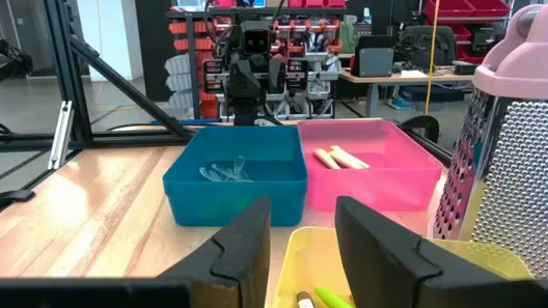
Find which of the spot at <130, 111> and the spot at <127, 22> lies farther from the camera. Tell me briefly.
Farther: the spot at <127, 22>

If you measured from the camera, would the spot at <298, 301> or the spot at <17, 1> be closer? Tell me briefly.
Looks like the spot at <298, 301>.

Of the spot at <227, 254> and the spot at <14, 238>, which is a longer way from the camera? Answer in a sentence.
The spot at <14, 238> is the farther one.

